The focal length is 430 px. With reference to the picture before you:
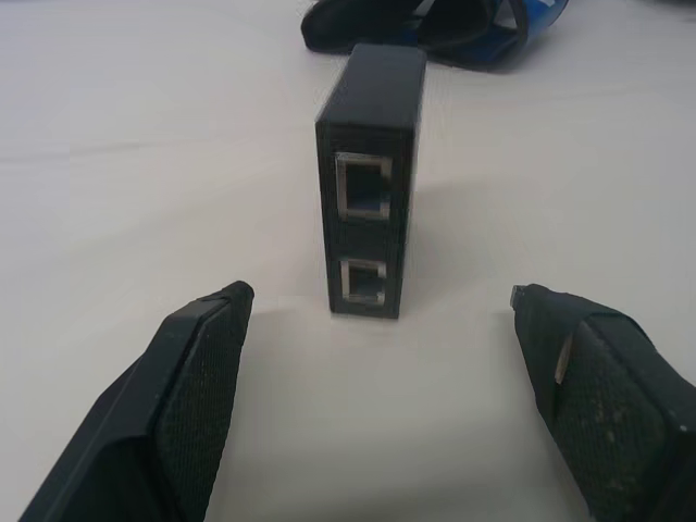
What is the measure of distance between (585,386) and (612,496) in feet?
0.05

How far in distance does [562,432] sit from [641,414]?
0.02 metres

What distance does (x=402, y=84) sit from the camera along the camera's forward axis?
91 millimetres

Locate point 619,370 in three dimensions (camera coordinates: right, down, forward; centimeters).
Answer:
(4.0, 1.6, 6.3)

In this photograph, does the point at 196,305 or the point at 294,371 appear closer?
the point at 196,305

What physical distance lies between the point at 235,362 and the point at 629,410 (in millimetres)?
69

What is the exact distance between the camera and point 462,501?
0.08 meters

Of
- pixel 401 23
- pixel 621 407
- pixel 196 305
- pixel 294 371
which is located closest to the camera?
pixel 621 407

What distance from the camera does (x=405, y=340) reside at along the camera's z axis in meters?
0.11

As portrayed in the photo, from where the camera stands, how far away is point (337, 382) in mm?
105

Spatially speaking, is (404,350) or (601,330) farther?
(404,350)

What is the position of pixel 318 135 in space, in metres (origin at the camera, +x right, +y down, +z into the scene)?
(-0.006, -0.024, 0.081)

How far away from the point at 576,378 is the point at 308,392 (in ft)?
0.19

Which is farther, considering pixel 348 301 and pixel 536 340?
pixel 348 301

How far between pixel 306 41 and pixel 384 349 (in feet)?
0.80

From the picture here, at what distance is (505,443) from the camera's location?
0.09m

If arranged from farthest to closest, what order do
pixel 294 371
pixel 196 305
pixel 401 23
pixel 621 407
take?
pixel 401 23 → pixel 294 371 → pixel 196 305 → pixel 621 407

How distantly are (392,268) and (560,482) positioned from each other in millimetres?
55

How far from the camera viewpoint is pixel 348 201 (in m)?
0.09

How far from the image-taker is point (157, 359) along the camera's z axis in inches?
2.57

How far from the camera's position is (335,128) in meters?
0.08

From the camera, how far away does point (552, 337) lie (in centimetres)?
8.0

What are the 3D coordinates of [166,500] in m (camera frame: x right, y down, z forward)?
(-0.026, 0.034, 0.060)
